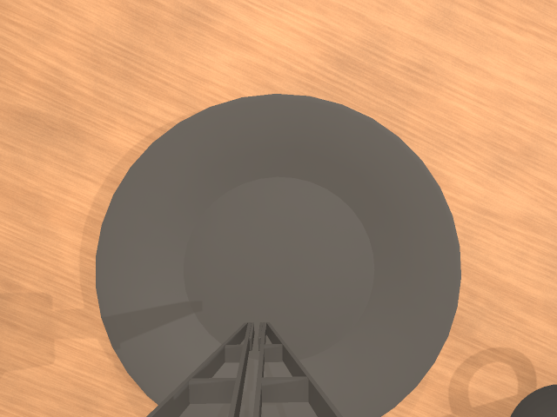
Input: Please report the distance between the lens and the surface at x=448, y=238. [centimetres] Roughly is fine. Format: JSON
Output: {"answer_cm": 19}
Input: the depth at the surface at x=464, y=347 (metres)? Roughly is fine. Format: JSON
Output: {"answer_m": 0.22}
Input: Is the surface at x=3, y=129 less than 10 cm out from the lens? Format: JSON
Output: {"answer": false}
